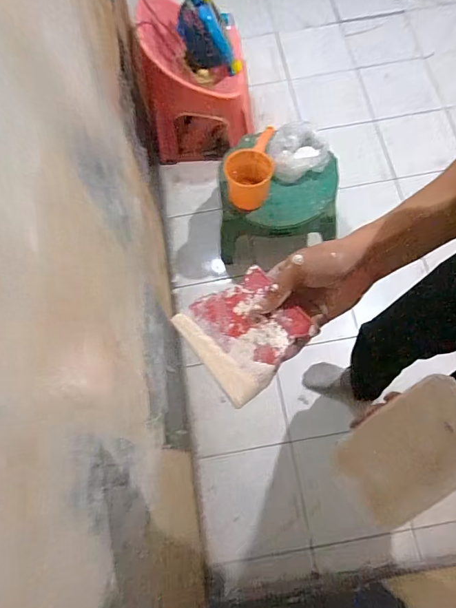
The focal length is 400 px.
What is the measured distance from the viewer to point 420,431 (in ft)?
1.45

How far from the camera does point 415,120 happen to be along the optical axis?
1563 millimetres

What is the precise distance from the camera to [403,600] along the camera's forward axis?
74.6cm

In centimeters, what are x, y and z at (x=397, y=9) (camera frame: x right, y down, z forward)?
(75.6, -130.1, 183.7)

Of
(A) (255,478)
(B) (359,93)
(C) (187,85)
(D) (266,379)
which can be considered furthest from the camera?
(B) (359,93)

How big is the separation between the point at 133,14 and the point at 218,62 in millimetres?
307

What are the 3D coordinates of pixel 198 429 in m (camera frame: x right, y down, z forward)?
(-0.089, 0.384, 1.202)

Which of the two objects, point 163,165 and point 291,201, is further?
point 163,165

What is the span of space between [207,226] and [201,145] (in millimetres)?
310

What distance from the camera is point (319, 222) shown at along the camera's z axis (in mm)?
1229

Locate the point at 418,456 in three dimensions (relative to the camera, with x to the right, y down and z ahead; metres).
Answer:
(0.216, 0.173, 0.434)

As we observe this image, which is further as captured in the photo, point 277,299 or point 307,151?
point 307,151

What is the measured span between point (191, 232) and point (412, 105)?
1266mm

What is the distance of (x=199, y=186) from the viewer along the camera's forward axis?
1552 mm

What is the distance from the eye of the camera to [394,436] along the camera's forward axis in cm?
45.0

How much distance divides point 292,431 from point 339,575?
0.40 m

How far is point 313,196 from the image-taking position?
1214mm

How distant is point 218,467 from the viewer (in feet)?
3.86

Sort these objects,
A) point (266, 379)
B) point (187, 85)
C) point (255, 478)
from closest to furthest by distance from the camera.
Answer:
point (266, 379) < point (255, 478) < point (187, 85)

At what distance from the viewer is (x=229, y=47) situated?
140.2 centimetres

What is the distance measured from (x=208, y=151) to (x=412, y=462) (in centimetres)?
142.1

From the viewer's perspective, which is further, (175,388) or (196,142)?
(196,142)

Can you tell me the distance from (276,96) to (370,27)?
534 millimetres
